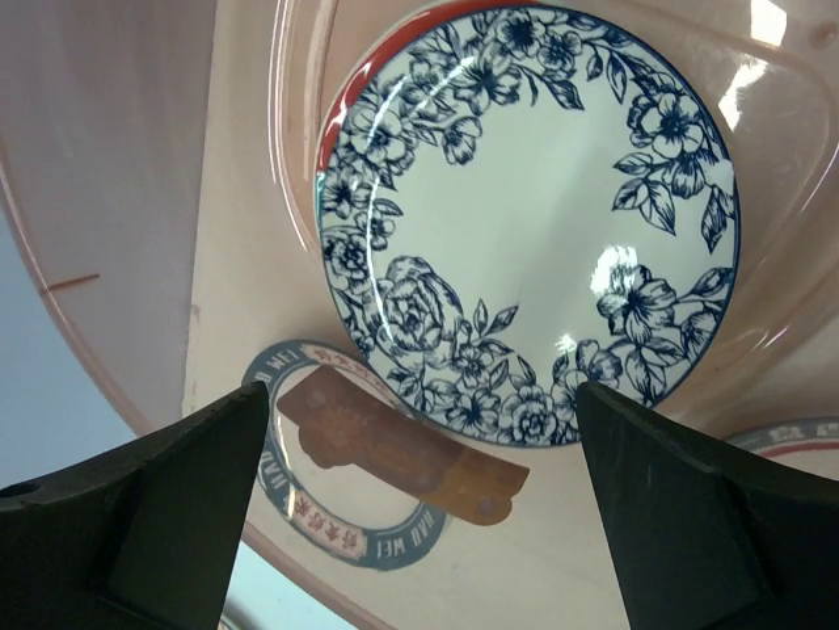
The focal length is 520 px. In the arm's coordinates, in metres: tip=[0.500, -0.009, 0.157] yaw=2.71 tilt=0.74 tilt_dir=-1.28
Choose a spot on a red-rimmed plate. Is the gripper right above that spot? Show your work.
Red-rimmed plate: pixel (380, 55)
Going straight down, the gripper lands at: (558, 293)
Error right in the image ≈ -0.092 m
Error up in the image ≈ 0.114 m
Image right, in the arm's axes = (cos(yaw), sin(yaw)) = (cos(2.71), sin(2.71)) = (-0.908, 0.418)
Image up, in the arm's axes = (-sin(yaw), cos(yaw)) = (-0.418, -0.908)
Move = error right · image right + error up · image up = -0.092 · (-0.908, 0.418) + 0.114 · (-0.418, -0.908) = (0.036, -0.142) m
New position = tip + move = (0.500, -0.009) + (0.036, -0.142) = (0.536, -0.151) m
Distance to move = √(0.036² + (-0.142)²) = 0.146 m
Lined up (within 0.02 m)? 0.146 ≥ 0.02, so no
